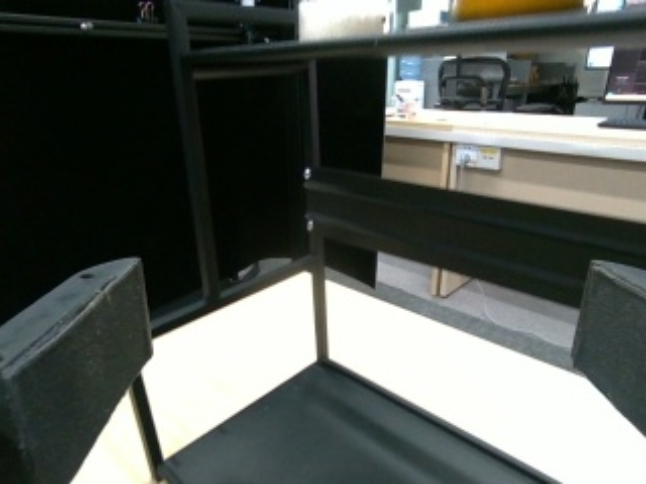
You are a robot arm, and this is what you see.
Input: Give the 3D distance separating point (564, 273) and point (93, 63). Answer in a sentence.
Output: Going straight from point (564, 273) to point (93, 63) covers 128.4cm.
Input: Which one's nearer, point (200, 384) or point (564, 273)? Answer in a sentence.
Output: Comparing point (200, 384) with point (564, 273), the nearer to the camera is point (564, 273).
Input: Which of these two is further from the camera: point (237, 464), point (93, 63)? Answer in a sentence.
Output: Between point (93, 63) and point (237, 464), the one that lies farther from the camera is point (93, 63).
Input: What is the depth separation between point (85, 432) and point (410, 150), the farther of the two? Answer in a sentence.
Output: Taking point (85, 432) as the reference, point (410, 150) is farther away by 172.4cm.
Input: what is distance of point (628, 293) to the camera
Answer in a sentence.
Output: Point (628, 293) appears at a camera distance of 7.8cm.
